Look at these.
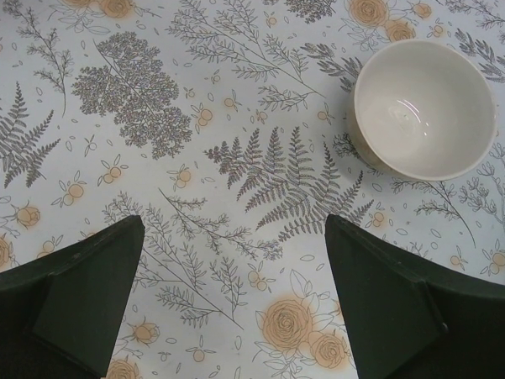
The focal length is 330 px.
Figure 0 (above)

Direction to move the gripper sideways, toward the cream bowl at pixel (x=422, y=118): right.
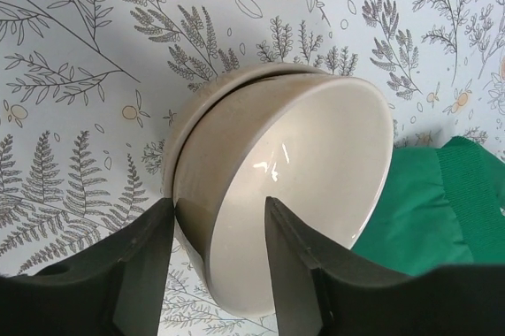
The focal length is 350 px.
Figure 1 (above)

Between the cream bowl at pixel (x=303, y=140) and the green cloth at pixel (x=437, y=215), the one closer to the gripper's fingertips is the cream bowl.
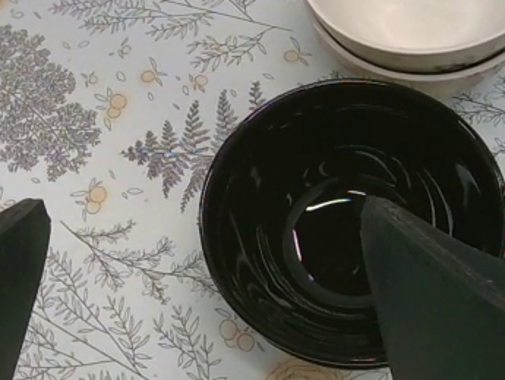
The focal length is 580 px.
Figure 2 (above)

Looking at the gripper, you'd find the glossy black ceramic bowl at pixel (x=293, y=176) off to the right in this shot.
